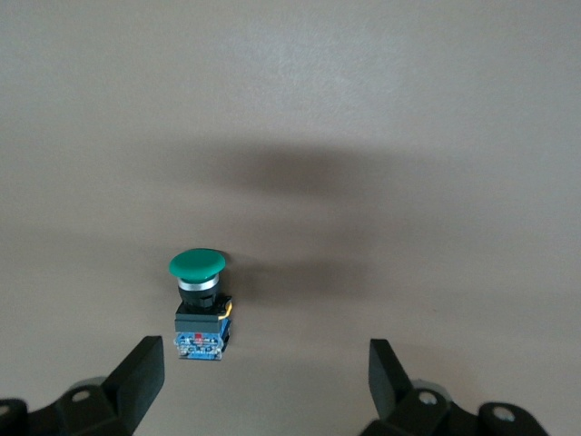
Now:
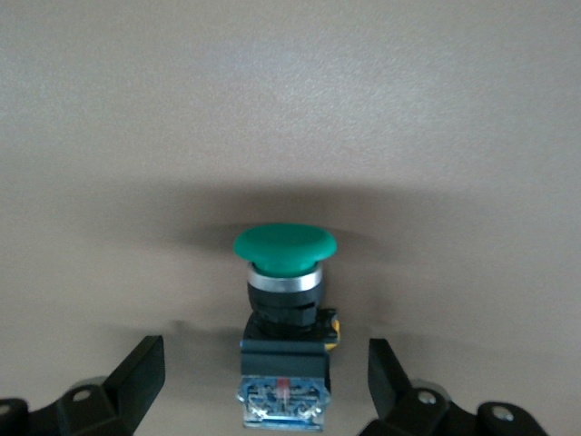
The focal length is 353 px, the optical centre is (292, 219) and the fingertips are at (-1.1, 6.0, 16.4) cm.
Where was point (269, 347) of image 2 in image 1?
[189, 317]
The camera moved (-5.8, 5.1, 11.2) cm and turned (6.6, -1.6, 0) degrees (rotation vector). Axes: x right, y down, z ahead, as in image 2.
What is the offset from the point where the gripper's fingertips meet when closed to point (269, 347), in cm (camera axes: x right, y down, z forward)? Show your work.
Same point in image 1: (189, 317)
Lens distortion: small
Corrected for the turn = (189, 317) rotated by (-6.6, 1.6, 0) degrees = (196, 361)
Shift in x = 196 − 269 = -73 px
Pixels from centre = 196 − 292 = -96 px
Depth = (focal length × move right − pixels from centre × move ahead) / shift = (353 × (-5.8) − (-96) × 11.2) / (-73) = (-2047.4 − (-1075.2)) / (-73) = -972.2 / (-73) = 13.3 cm
Right of the camera = (x − centre x) × depth / focal length = (269 − 292) × 13.3 / 353 = -0.9 cm
Down from the camera = (y − centre y) × depth / focal length = (347 − 219) × 13.3 / 353 = 4.8 cm
From the fingertips = (right, down, depth) − fingertips = (-0.9, 4.8, 13.3) − (-1.1, 6.0, 16.4) = (0.2, -1.2, -3.1) cm
Would closing now pinch that exact spot? maybe
